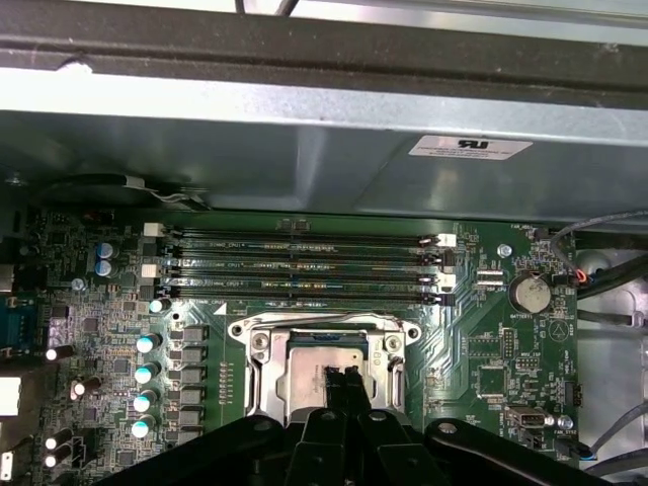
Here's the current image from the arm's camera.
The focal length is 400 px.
Measured in 3D, the distance from the case wall seen at (324, 153) to the cpu seen at (317, 355) is 120 millimeters.
As far as I can tell, the cpu seen at (317, 355) is 209 millimeters from the camera.
The Euclidean distance from point (250, 204) to point (160, 272) measures 57 millimeters.
The camera sees the case wall seen at (324, 153) at a depth of 124 millimeters.
Relative to the camera, point (145, 246) sits at a depth of 197 millimeters.
The actual distance between point (93, 407) and point (284, 388) is close to 99 millimeters.
